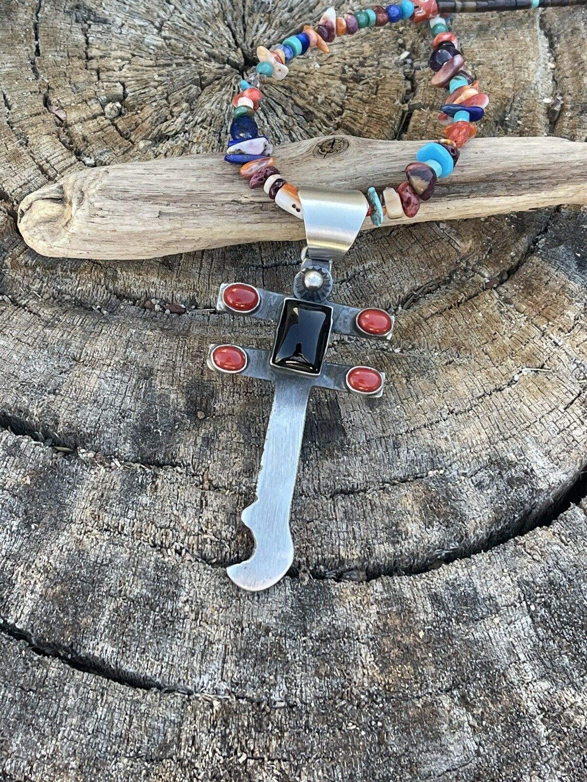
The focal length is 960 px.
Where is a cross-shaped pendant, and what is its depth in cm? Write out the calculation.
Pixel: (298, 369)
Opposite edges: (254, 588), (332, 191)
Size in pixels = √((332 − 254)² + (588 − 191)²) = 405 px
Physical size ≈ 8.9 cm
Distance = focal length × physical size ÷ size in pixels = 960 × 8.9 ÷ 405 = 21.1 cm
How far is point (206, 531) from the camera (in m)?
0.194
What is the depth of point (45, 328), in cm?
21.1
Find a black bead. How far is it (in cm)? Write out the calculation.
Pixel: (302, 336)
Opposite edges: (295, 371), (309, 303)
Size in pixels = √((309 − 295)² + (371 − 303)²) = 69 px
Physical size ≈ 1.5 cm
Distance = focal length × physical size ÷ size in pixels = 960 × 1.5 ÷ 69 = 20.9 cm
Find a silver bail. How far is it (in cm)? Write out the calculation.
Pixel: (331, 221)
Opposite edges: (323, 264), (337, 190)
Size in pixels = √((337 − 323)² + (264 − 190)²) = 75 px
Physical size ≈ 1.7 cm
Distance = focal length × physical size ÷ size in pixels = 960 × 1.7 ÷ 75 = 21.8 cm
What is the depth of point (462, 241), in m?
0.231
